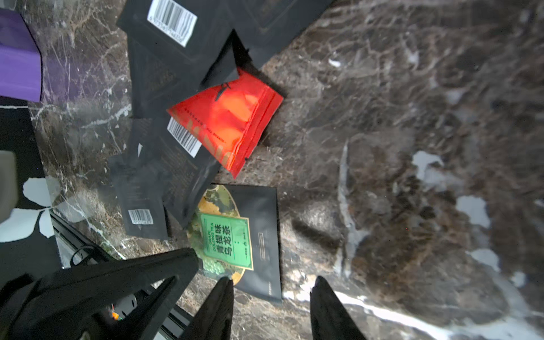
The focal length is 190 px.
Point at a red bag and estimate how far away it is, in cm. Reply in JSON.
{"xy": [225, 116], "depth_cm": 11.4}
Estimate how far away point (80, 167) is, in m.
0.29
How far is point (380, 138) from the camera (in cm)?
8.8
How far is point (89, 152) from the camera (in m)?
0.26
